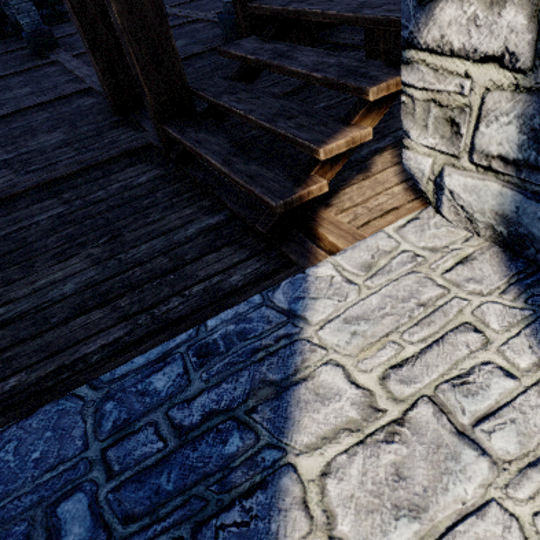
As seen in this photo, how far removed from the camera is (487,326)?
1779 mm

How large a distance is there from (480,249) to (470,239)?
97 mm

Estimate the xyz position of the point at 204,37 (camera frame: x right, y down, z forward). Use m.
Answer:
(-1.08, -3.96, 8.35)

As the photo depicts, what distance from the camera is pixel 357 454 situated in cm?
145

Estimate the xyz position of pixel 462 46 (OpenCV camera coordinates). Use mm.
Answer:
(821, -930, 1914)

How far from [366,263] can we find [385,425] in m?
0.99

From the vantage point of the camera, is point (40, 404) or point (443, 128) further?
point (443, 128)

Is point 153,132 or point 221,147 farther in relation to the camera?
point 153,132

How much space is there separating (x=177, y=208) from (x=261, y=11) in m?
1.68

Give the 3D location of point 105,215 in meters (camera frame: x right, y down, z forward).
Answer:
(-1.21, -0.38, 3.50)

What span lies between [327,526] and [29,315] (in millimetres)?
2131

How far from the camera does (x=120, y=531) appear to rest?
144 cm

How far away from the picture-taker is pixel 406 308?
1970 millimetres

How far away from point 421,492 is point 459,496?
118mm

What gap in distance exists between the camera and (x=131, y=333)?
2.32 metres

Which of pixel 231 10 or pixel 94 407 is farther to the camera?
pixel 231 10

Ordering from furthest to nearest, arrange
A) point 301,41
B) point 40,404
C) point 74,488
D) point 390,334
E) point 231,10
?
point 231,10, point 301,41, point 40,404, point 390,334, point 74,488

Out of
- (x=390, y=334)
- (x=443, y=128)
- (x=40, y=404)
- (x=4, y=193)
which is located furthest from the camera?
(x=4, y=193)

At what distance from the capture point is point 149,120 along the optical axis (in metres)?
5.05

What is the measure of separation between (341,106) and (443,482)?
375cm

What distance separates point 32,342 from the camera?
7.99 feet

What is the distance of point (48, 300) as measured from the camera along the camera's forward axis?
8.96 ft

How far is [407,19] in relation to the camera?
2149 millimetres
